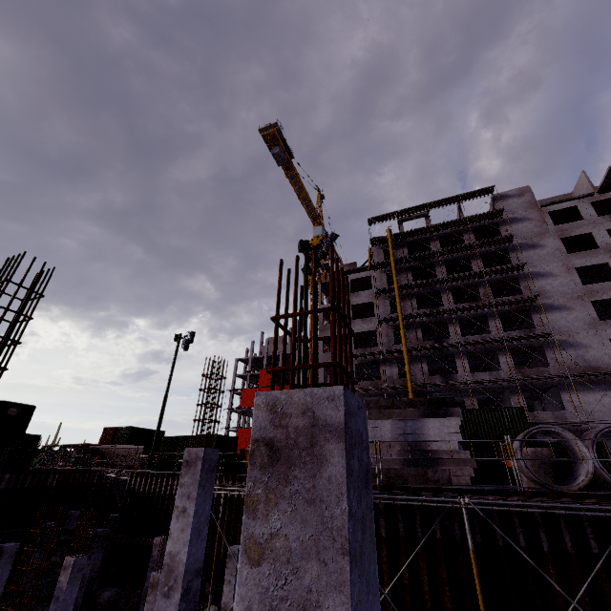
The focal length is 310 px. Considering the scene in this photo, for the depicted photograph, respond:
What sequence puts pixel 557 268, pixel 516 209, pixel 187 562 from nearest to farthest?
pixel 187 562, pixel 557 268, pixel 516 209

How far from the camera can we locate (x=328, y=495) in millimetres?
1580

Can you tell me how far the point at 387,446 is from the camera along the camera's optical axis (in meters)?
13.2

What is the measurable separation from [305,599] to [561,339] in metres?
37.8

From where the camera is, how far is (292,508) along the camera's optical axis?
5.31 ft

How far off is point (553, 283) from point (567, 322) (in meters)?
4.54

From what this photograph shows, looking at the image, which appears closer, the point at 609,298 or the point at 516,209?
the point at 609,298

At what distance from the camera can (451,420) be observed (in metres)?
12.5

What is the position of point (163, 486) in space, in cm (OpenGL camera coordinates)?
(-991, -1265, -2136)

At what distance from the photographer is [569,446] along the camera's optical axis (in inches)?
367

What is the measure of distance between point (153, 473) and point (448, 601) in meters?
21.1

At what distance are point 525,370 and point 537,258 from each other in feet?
43.1

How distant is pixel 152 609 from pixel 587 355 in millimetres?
36756

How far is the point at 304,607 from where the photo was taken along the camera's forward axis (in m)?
1.41

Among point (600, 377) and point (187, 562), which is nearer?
point (187, 562)

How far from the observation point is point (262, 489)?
172cm

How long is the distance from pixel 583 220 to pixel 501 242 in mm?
8426

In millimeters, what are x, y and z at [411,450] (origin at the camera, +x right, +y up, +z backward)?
(4415, -5999, -12672)

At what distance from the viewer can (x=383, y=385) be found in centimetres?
3422

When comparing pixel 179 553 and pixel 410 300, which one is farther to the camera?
pixel 410 300

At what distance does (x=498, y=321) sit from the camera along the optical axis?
31.0m

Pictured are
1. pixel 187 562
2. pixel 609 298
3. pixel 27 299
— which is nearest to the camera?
pixel 27 299

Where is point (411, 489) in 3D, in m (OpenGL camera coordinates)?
(3.23, -5.57, -9.26)
